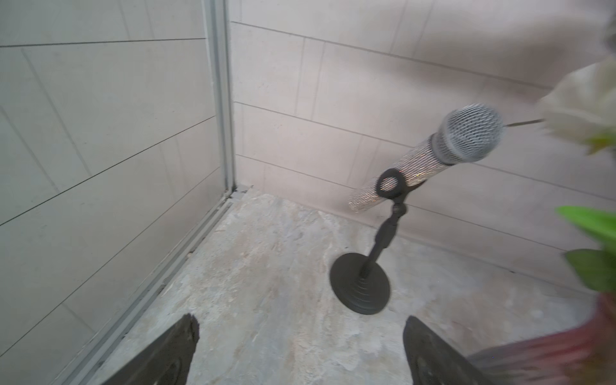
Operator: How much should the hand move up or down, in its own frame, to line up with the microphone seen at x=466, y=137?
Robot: 4.7 centimetres up
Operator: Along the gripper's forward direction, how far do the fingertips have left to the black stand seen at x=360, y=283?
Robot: ~21.9 centimetres
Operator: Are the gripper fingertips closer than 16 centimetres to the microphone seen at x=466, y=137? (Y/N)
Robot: N
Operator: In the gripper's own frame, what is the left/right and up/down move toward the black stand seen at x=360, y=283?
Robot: 10.7 centimetres right, 21.2 centimetres down
